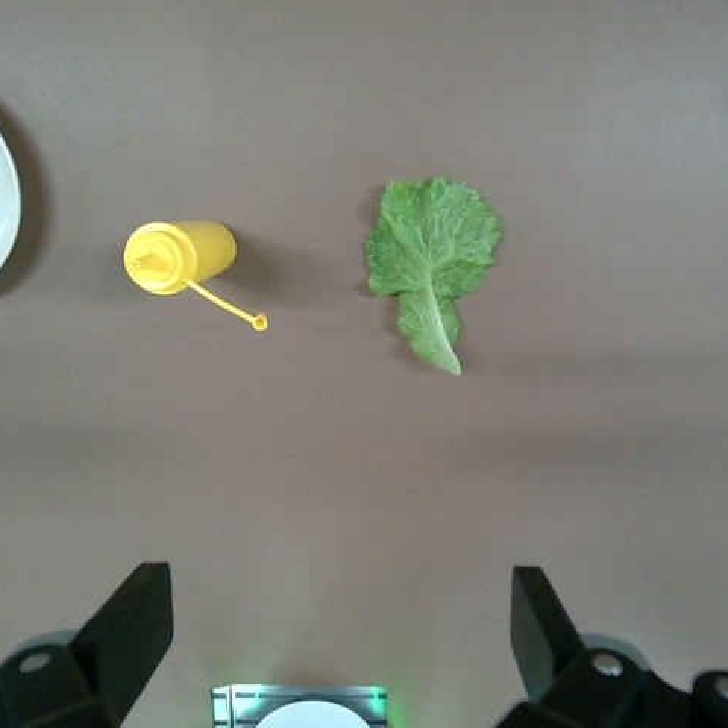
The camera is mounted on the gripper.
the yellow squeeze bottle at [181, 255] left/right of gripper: left
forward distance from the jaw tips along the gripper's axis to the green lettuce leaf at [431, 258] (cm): 36.3
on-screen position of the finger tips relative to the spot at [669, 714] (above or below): above
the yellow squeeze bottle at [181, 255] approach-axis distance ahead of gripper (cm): 23.1
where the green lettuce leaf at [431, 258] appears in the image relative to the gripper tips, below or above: above
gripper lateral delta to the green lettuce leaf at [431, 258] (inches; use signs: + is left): -2.1
